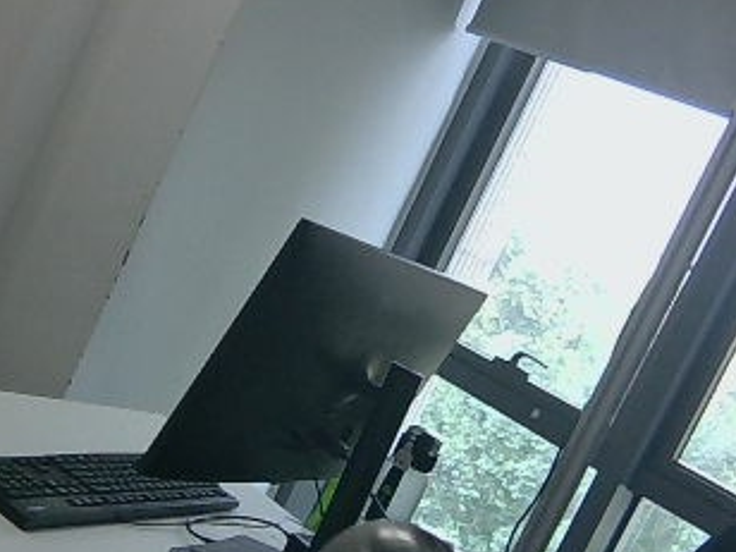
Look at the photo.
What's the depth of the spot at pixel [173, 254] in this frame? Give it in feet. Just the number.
8.5
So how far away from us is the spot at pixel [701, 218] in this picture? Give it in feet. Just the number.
4.7
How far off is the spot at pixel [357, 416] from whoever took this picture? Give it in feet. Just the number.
4.7
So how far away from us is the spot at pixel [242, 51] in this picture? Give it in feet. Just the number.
8.1
